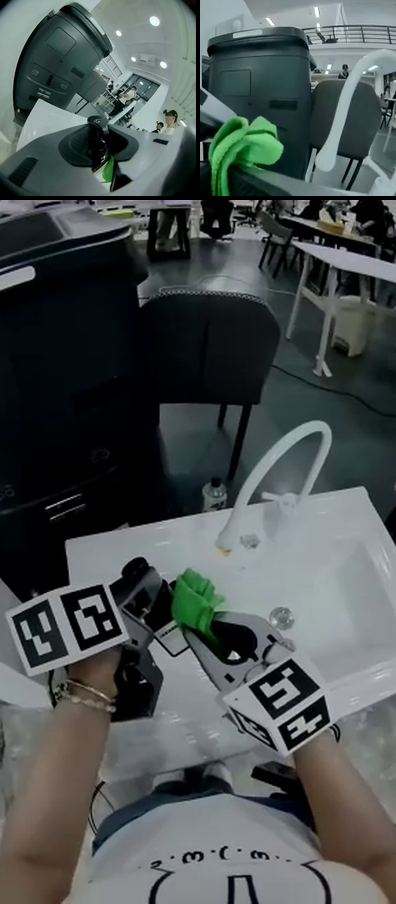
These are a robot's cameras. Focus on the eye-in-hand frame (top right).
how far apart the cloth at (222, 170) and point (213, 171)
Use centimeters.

Around 0.7cm.

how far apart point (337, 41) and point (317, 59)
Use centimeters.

Around 112.2cm.

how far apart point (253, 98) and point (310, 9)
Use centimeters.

Around 621.8cm.

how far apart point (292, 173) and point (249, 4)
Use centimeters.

Around 601.8cm.

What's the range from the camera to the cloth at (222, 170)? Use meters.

Estimated at 0.077m.

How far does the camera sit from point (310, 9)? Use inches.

The depth is 213.6in.

